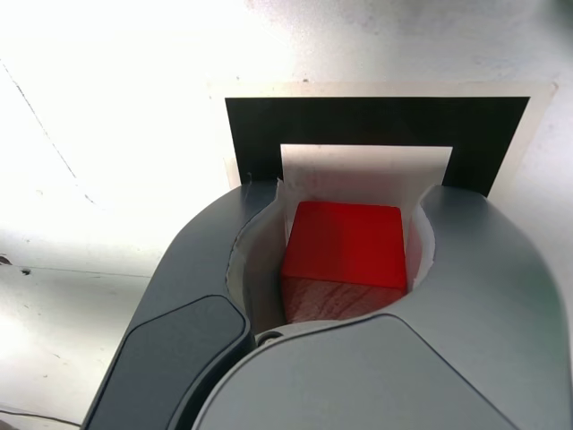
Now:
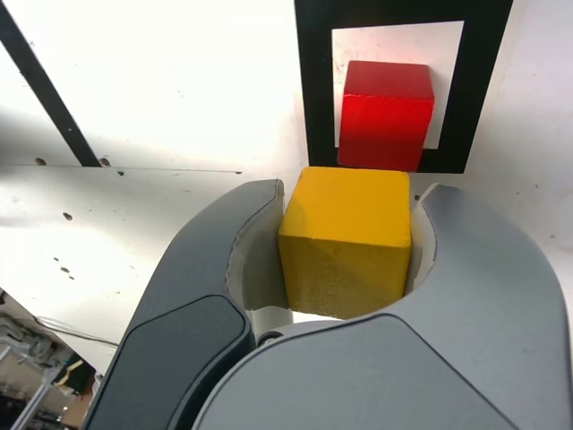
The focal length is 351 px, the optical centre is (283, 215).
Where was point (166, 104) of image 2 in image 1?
[69, 209]
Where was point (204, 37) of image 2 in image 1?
[106, 143]
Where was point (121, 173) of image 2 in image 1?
[26, 272]
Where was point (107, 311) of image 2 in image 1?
[36, 391]
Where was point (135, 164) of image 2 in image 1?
[43, 264]
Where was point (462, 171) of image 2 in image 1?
hidden
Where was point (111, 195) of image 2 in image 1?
[19, 292]
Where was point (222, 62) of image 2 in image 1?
[134, 171]
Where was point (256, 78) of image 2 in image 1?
[179, 190]
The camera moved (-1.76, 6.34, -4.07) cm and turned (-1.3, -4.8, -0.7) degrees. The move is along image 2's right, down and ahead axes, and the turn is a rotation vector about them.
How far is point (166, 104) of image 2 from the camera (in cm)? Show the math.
Match in image 1: (69, 209)
Lens distortion: small
Without the rotation = (69, 209) rotated by (1.3, 4.8, 0.7) degrees = (107, 199)
Disparity in y = 199 - 104 = 95 px
Pixels from centre = 199 - 215 = -16 px
Depth = (focal length · move down - pixels from centre · move ahead) / disparity = (351 · 6.34 - (-16) · (-4.07)) / 95 = (2225.34 - 65.12) / 95 = 2160.22 / 95 = 22.7 cm
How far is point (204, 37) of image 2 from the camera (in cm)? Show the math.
Match in image 1: (106, 143)
Lens distortion: small
Without the rotation = (106, 143) rotated by (1.3, 4.8, 0.7) degrees = (142, 136)
Disparity in y = 136 - 37 = 99 px
Pixels from centre = 136 - 215 = -79 px
Depth = (focal length · move down - pixels from centre · move ahead) / disparity = (351 · 6.34 - (-79) · (-4.07)) / 99 = (2225.34 - 321.53) / 99 = 1903.81 / 99 = 19.2 cm
